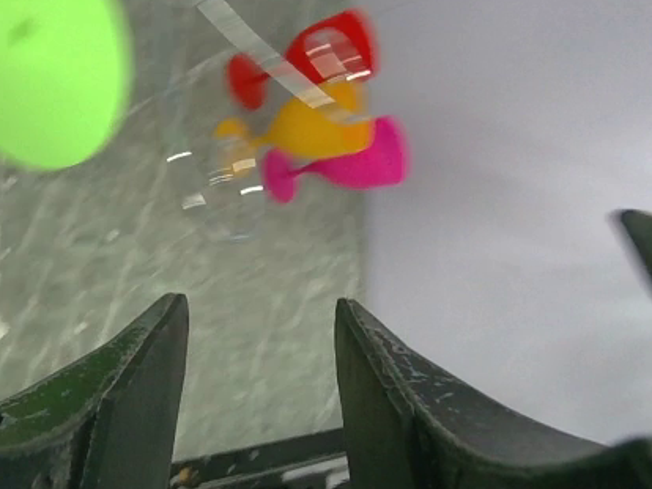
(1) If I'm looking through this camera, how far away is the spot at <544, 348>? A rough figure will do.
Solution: 860 millimetres
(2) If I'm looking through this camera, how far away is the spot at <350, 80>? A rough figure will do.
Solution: 676 millimetres
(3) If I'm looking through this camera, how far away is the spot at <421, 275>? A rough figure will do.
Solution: 964 millimetres
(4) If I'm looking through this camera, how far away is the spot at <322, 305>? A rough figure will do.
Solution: 862 millimetres
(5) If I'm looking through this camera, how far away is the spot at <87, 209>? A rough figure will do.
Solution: 557 millimetres
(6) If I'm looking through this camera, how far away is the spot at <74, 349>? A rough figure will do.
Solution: 528 millimetres
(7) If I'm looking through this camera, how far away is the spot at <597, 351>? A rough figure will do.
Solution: 826 millimetres
